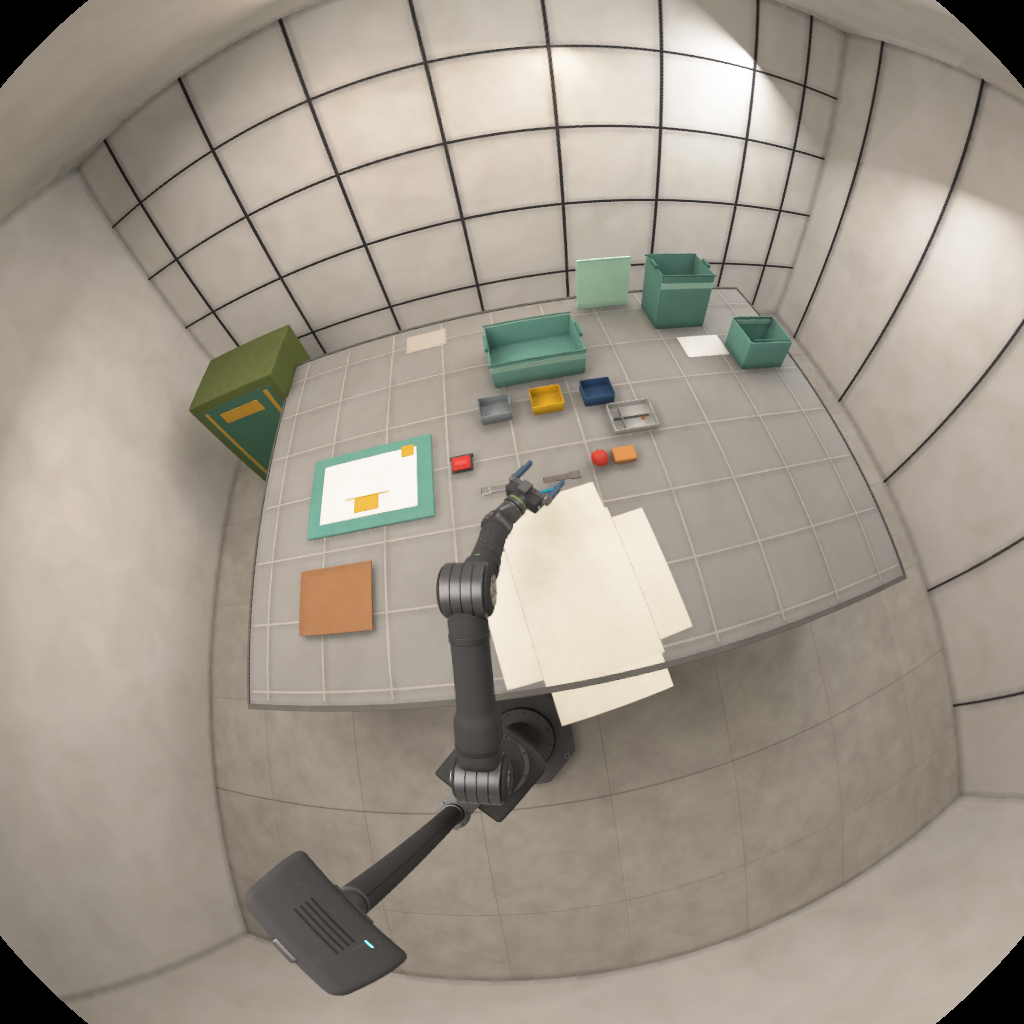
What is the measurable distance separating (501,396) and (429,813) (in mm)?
1901

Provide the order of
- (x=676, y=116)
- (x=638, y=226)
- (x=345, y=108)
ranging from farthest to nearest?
(x=638, y=226) → (x=676, y=116) → (x=345, y=108)

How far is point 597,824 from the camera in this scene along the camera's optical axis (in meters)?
1.39

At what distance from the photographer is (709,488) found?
127.1cm

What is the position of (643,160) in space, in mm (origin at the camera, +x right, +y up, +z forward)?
(760, 2032, 1596)

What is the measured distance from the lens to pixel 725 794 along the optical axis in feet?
4.43

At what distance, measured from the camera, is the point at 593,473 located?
134.8cm

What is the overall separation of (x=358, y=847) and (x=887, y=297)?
4304mm

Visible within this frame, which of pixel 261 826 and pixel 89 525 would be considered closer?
pixel 89 525

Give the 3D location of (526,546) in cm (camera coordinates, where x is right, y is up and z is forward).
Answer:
(4.6, -10.9, 126.2)

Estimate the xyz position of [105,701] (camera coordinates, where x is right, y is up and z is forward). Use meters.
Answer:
(-1.980, -0.923, 1.060)

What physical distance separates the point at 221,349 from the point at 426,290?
162.9cm

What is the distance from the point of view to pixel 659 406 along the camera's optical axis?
1447mm

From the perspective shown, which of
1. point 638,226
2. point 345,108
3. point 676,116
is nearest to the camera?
point 345,108

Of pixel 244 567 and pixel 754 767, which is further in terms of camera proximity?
pixel 244 567

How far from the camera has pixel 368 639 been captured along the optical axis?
3.902 ft

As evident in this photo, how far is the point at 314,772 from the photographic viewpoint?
63.37 inches

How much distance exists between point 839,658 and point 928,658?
31.96 inches

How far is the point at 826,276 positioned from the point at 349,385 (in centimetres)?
322.4

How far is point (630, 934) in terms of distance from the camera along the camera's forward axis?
1.07 m

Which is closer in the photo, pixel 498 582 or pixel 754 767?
pixel 498 582

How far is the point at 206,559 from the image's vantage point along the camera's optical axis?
212.4cm

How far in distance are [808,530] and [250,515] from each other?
10.225 feet
